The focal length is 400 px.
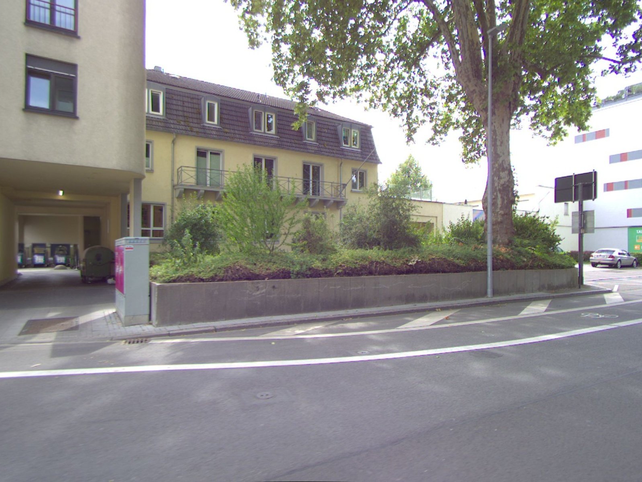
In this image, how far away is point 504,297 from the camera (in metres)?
13.4

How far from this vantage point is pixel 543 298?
44.5 feet

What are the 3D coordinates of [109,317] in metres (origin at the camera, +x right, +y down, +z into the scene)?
(-4.91, 1.71, 8.96)

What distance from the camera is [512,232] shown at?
18725mm

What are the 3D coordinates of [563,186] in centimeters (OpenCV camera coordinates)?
(1174, -251, 1970)

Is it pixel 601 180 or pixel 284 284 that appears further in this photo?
pixel 601 180

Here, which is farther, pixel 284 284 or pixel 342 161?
pixel 342 161

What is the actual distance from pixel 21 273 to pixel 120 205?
856cm

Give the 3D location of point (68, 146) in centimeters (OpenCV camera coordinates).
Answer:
(-686, -247, 1046)

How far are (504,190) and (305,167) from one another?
16.9 metres

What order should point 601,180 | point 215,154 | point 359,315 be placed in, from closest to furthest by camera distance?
point 359,315 < point 215,154 < point 601,180

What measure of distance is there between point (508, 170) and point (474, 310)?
8099mm

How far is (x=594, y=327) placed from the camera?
8.20 m

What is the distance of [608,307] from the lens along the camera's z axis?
1113 cm

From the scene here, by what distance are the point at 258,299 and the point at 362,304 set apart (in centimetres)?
311

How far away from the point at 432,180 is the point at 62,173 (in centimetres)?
4404

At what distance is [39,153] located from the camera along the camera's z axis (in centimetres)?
1010

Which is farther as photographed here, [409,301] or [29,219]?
[29,219]

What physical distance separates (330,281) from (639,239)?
44.3 metres

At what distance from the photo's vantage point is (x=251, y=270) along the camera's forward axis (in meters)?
9.40

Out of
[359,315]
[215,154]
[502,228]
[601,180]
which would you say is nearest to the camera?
[359,315]

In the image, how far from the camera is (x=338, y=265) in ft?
35.3

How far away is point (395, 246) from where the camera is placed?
45.8ft
